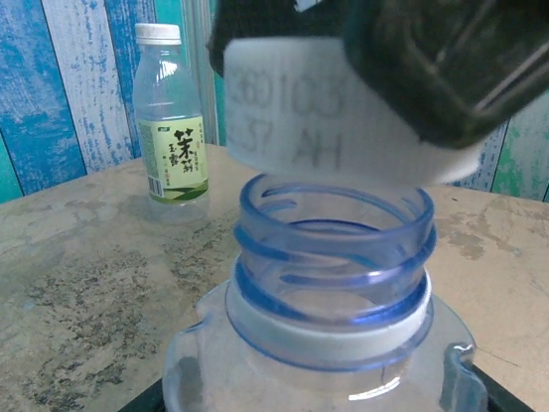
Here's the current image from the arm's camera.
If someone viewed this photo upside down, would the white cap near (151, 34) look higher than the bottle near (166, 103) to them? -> no
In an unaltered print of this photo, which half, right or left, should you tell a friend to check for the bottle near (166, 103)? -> left
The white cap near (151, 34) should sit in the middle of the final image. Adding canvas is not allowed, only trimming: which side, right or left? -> right
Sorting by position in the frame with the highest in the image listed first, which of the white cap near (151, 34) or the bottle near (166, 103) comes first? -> the white cap
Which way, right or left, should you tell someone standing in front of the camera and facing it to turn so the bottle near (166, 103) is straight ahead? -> right
